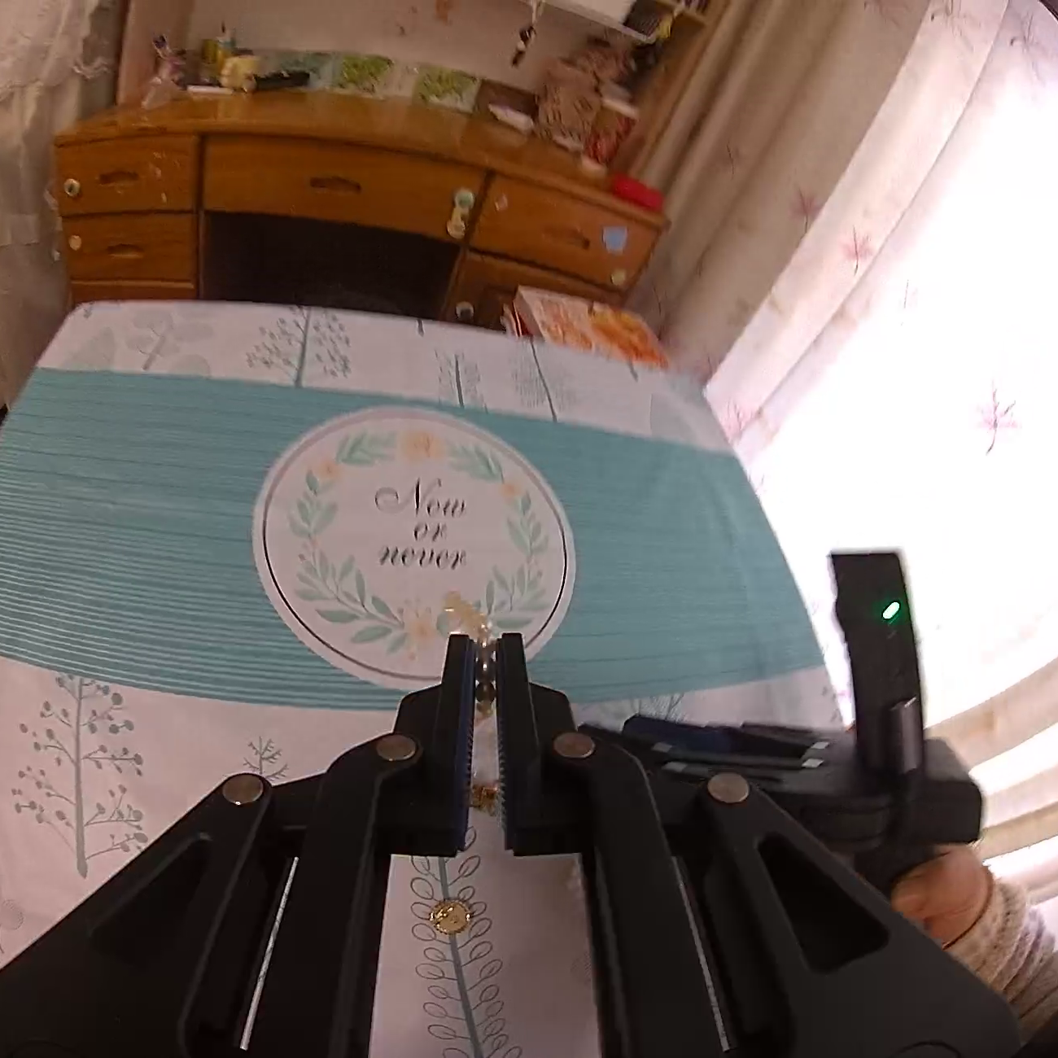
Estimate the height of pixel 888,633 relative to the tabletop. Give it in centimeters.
17.8 centimetres

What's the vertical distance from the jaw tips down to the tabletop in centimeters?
13.7 centimetres

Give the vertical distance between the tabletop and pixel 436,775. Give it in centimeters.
17.2 centimetres

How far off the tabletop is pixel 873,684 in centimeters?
16.9 centimetres

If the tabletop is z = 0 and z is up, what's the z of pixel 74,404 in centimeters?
0.0 centimetres

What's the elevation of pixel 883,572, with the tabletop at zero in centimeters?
18.4 centimetres

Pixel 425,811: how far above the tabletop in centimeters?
17.5 centimetres

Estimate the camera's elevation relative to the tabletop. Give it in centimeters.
25.7 centimetres

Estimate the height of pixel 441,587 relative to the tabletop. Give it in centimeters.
0.0 centimetres

